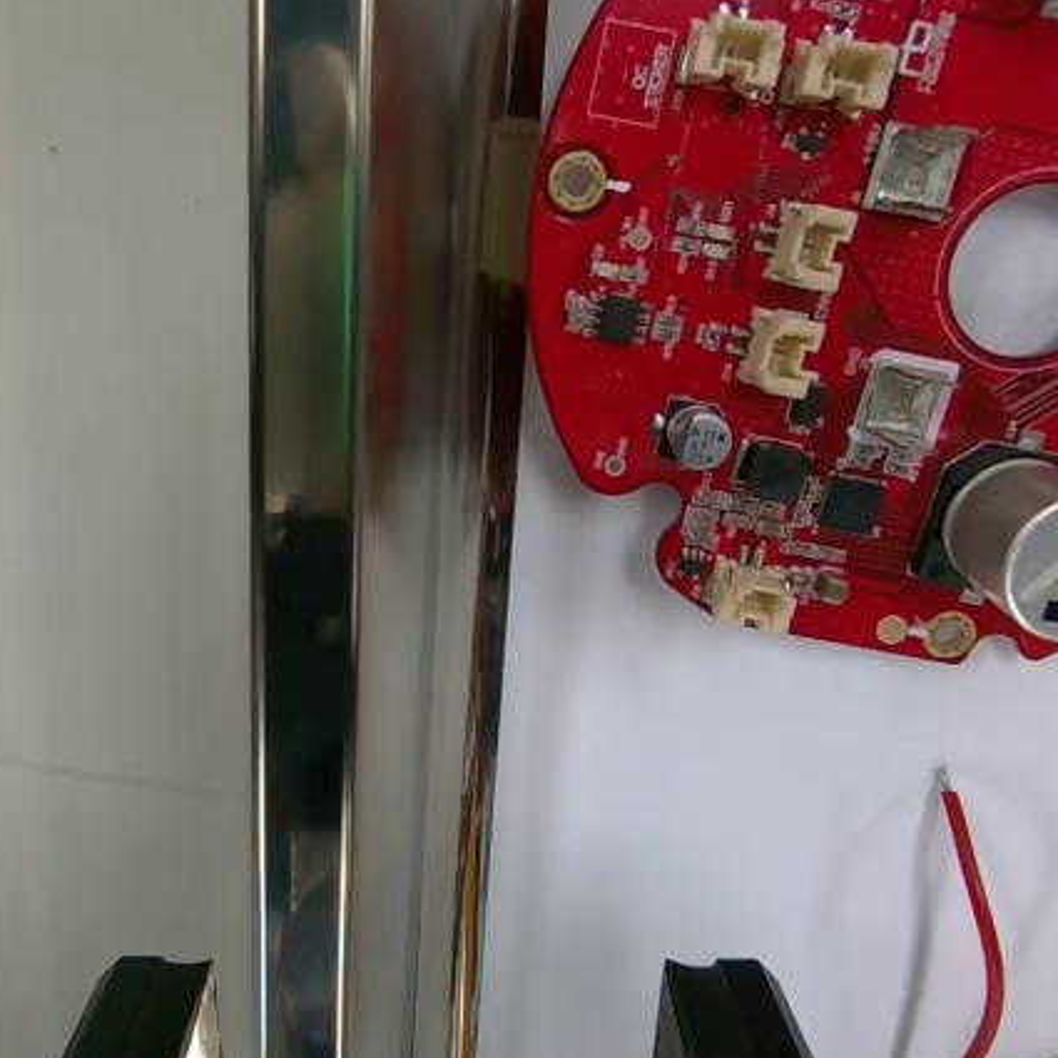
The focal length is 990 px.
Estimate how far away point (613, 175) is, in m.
0.102
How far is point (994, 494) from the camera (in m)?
0.103
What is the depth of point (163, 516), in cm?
13.7
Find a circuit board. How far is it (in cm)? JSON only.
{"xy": [748, 210], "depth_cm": 10.2}
